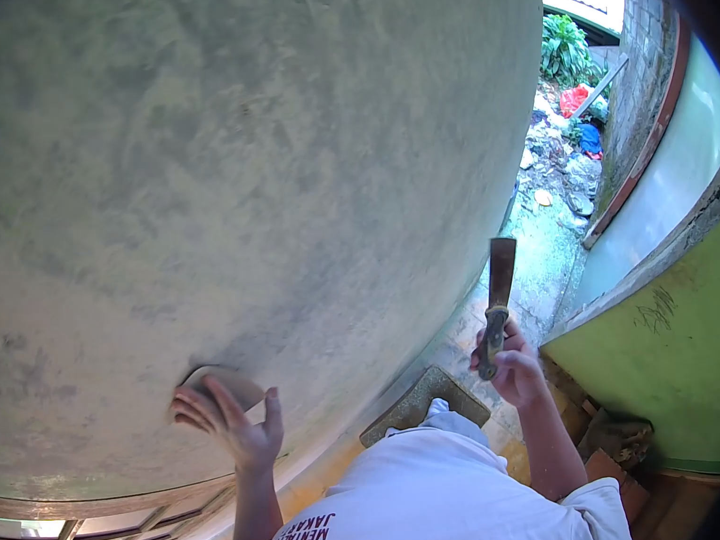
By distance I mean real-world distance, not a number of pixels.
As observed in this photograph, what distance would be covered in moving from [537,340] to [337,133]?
1.85 meters

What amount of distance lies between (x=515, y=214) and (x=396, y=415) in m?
1.65

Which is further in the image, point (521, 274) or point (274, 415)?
point (521, 274)

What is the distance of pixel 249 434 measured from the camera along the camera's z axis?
27.1 cm

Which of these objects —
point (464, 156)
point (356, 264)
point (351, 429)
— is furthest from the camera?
point (351, 429)

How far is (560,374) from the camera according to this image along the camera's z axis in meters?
1.44

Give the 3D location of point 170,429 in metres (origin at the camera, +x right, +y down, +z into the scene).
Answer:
(-0.213, 0.183, 0.242)

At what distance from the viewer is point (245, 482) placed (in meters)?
0.28

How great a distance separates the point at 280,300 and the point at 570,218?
7.531 feet

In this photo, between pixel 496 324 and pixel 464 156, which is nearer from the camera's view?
pixel 496 324

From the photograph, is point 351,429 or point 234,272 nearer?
point 234,272

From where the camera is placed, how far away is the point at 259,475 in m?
0.28

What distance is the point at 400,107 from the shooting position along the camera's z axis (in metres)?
0.25

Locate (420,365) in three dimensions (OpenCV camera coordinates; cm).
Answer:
(37.4, 57.0, 166.6)

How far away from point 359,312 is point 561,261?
6.251 feet

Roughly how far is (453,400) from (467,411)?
0.325 ft

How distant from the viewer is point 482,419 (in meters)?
1.20

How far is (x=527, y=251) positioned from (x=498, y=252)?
184.0cm

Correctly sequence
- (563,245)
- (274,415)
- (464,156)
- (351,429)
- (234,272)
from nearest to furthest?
(234,272), (274,415), (464,156), (351,429), (563,245)

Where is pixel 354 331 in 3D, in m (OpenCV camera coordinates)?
(-0.008, 0.110, 0.509)

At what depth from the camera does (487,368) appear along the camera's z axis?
13.62 inches

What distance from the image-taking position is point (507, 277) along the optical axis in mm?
318

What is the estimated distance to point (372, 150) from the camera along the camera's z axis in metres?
0.26
